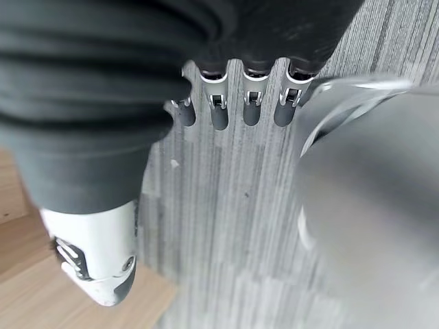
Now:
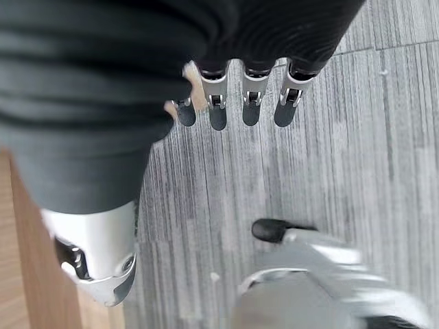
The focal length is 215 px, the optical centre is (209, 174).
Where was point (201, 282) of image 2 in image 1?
[165, 166]
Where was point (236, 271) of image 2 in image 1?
[197, 162]
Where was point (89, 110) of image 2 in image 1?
on the gripper
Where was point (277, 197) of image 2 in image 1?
hidden
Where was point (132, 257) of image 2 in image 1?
on the gripper
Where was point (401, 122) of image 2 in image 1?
[408, 30]
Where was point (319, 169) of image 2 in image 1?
hidden
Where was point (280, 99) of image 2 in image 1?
on the gripper
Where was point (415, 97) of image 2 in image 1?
out of view
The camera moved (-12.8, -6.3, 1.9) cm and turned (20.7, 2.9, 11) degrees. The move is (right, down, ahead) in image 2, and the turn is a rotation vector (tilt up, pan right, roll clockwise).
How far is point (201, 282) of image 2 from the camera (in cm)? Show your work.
Same point in image 1: (165, 166)
Lens distortion: small
With the camera's turn undone = (165, 166) rotated by (-20.7, -2.9, -11) degrees = (157, 257)
Parallax in x = 157 − 201 = -44 px
Pixels from centre = 157 − 209 = -52 px
Depth = (focal length × move right − pixels from centre × move ahead) / parallax = (215 × (-12.8) − (-52) × 1.9) / (-44) = (-2752 − (-98.8)) / (-44) = -2653.2 / (-44) = 60.3 cm
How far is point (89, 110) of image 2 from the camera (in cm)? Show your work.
Same point in image 1: it moves with the camera, so can't triangulate
Depth by eye ≈ 4.5 cm
